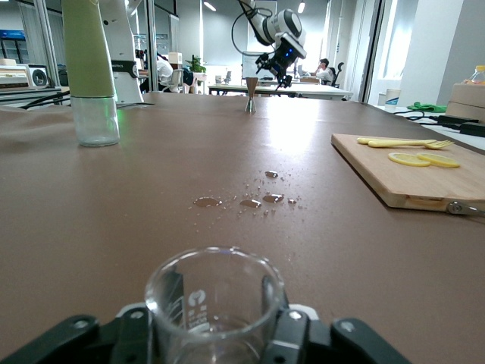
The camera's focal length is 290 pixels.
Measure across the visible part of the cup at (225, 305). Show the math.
Actual size ~ 5.1 cm
Edge pixels: (146, 305), (281, 305)
Size in pixels = 281 - 146 = 135 px
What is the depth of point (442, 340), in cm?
16.0
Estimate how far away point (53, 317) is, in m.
0.163
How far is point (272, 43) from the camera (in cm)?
106.4
